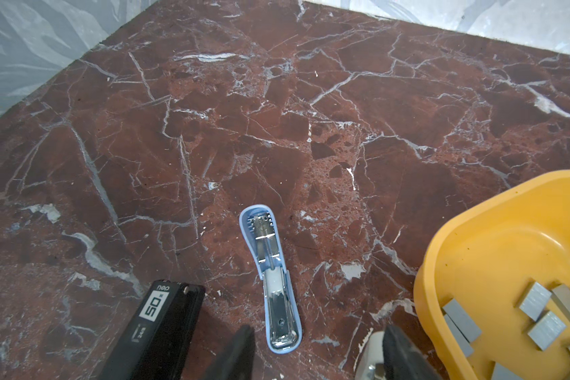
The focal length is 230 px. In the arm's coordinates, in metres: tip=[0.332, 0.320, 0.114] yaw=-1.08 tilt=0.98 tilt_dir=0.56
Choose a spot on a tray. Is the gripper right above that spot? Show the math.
Tray: pixel (492, 246)
Spot straight below the gripper: (327, 337)
Error right in the picture ≈ 0.148 m
Error up in the picture ≈ 0.065 m
Picture right, in the arm's axes = (cos(yaw), sin(yaw)) = (cos(-1.08), sin(-1.08)) = (0.471, -0.882)
Picture up, in the arm's axes = (-sin(yaw), cos(yaw)) = (0.882, 0.471)
Move = error right * picture right + error up * picture up = 0.148 * (0.471, -0.882) + 0.065 * (0.882, 0.471) = (0.127, -0.100) m
Goal = tip + move = (0.332, 0.320) + (0.127, -0.100) = (0.459, 0.220) m
Length of the move = sqrt(0.127^2 + (-0.100)^2) = 0.162 m
Lined up (within 0.02 m)? 0.162 >= 0.02, so no
